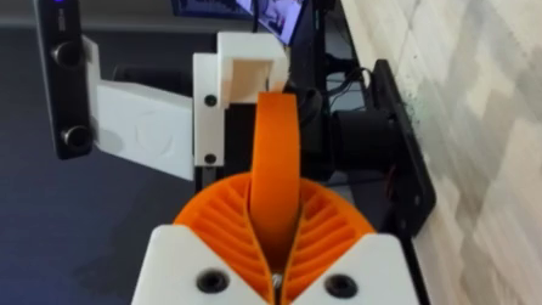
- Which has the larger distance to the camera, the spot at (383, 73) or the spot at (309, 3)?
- The spot at (309, 3).
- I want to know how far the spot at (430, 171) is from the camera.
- 39.6 centimetres.
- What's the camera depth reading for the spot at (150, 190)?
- 275.2 centimetres.
